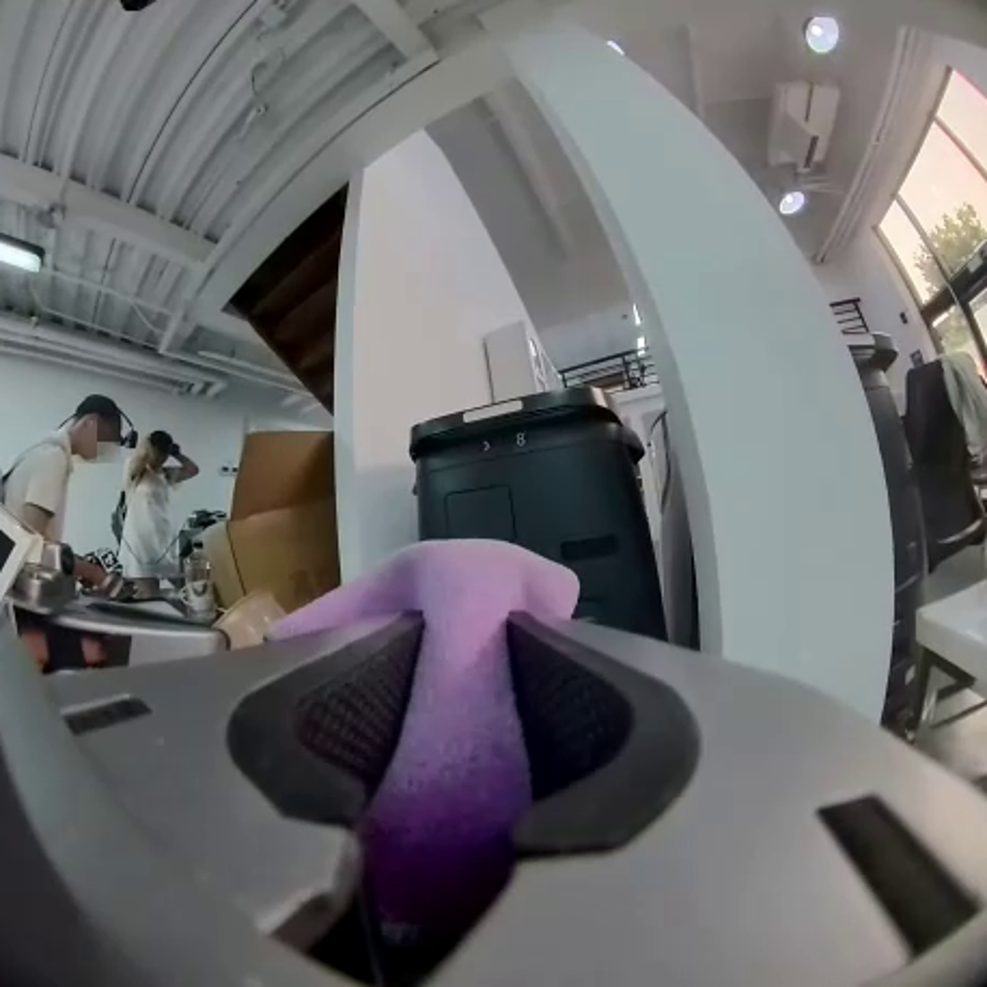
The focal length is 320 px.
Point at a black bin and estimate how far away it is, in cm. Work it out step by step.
Position in the image: (535, 473)
Endpoints: (420, 537), (643, 510)
Size in the image = sqrt((643 - 420)**2 + (537 - 510)**2) = 225 px
Real size ~ 49.8 cm
Distance from the camera = focal length * real size / size in the image = 320 * 49.8 / 225 = 70.8 cm
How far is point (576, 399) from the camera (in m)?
0.622
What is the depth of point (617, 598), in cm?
57.1
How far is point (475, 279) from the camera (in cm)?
201.0
